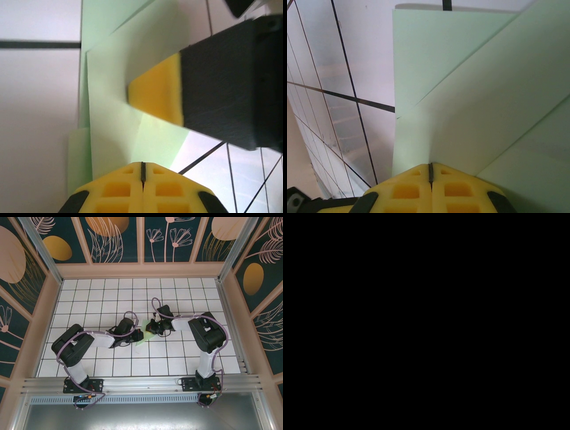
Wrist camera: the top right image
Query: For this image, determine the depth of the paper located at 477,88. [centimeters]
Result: 6.2
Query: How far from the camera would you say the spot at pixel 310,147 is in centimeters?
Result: 48.9
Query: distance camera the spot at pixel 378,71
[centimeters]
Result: 10.6
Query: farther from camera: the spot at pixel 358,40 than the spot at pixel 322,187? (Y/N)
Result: N
